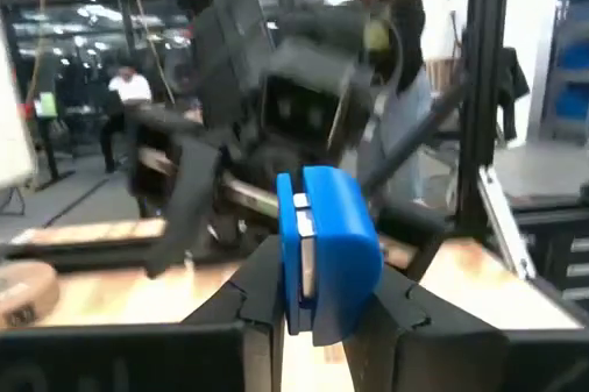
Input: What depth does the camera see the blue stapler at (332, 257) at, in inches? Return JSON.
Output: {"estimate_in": 2.7}
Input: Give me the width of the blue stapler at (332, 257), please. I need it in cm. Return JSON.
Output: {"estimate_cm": 1.8}
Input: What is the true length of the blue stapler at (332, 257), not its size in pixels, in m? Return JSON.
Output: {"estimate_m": 0.038}
